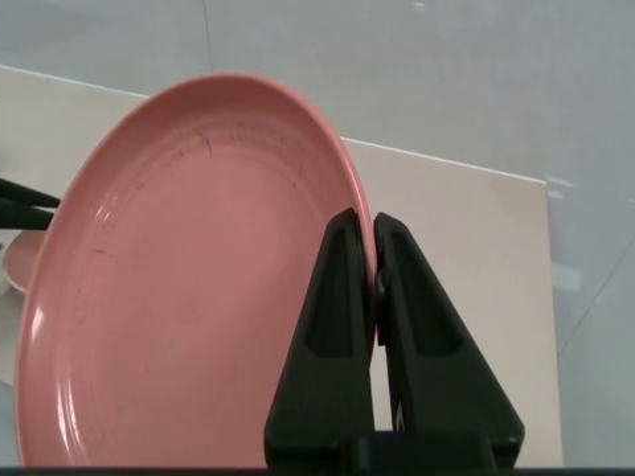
Query: Tell me how far into the scene the point at 7,241 sits, measured from the camera.
Result: I'd estimate 20.4 inches.
Query: quick q: the point at 451,273 farther from cam than the point at 131,392? Write 1 for yes and 0 for no.
Result: 1
Query: What's the camera's distance to the point at 461,62?
Result: It's roughly 24.4 inches from the lens.
Query: How far is it from the point at 131,392 over to the point at 290,274?
Result: 3.6 inches or so.
Query: I'd like to know the distance between the point at 244,161 and the point at 461,62.
Result: Around 21.3 inches, point to point.
Query: I want to know how far the point at 290,274 is from the camera.
Result: Looks like 6.5 inches.
